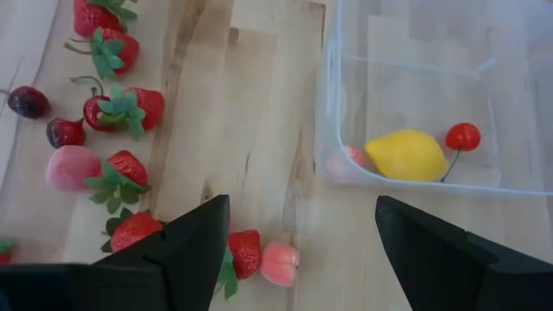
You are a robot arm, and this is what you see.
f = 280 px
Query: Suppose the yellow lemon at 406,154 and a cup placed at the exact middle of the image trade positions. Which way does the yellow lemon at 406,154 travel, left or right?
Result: left
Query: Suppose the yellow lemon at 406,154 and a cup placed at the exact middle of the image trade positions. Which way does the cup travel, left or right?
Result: right
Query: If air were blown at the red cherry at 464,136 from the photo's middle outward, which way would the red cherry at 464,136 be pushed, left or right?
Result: right
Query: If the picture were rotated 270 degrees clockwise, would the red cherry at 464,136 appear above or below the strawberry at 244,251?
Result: above
